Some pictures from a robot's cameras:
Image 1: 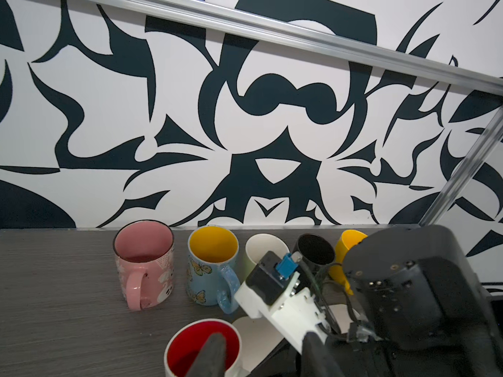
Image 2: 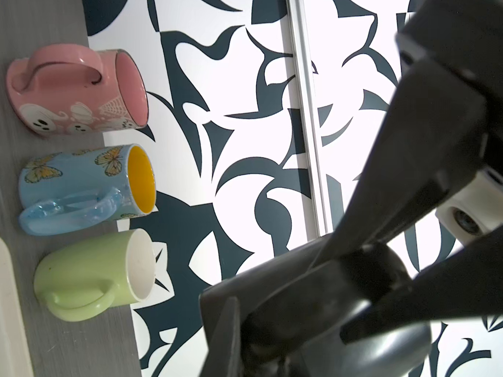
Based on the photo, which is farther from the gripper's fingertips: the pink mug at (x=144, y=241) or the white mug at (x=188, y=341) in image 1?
the pink mug
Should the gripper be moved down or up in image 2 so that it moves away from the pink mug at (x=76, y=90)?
down
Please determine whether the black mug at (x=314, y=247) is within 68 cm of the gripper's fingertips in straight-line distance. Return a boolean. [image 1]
true
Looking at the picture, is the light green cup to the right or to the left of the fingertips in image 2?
left
